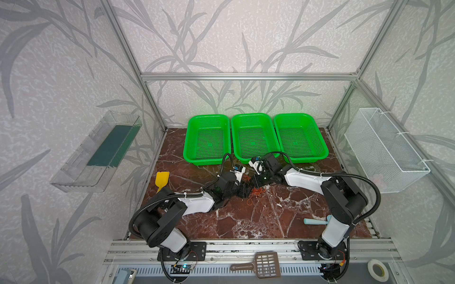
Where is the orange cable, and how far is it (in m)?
(263, 195), 0.920 m
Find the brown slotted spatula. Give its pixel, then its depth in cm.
(266, 265), 72.5 cm
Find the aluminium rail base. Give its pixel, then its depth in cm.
(362, 251), 76.8 cm
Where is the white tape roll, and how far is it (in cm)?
(372, 262), 71.9 cm
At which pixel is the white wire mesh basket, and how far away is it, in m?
(394, 169), 0.621 m
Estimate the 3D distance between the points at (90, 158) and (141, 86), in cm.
49.4
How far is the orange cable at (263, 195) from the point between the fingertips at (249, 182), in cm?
10.4
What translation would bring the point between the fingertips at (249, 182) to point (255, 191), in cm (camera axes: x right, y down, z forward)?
2.9, 4.0, -1.2
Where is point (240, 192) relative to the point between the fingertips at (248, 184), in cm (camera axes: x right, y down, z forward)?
-4.2, 1.4, -9.5
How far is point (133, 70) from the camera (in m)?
0.91
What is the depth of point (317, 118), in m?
1.24
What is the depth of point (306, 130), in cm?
120.2
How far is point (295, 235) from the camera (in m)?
0.80
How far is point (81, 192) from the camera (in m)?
0.64
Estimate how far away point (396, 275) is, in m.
0.70
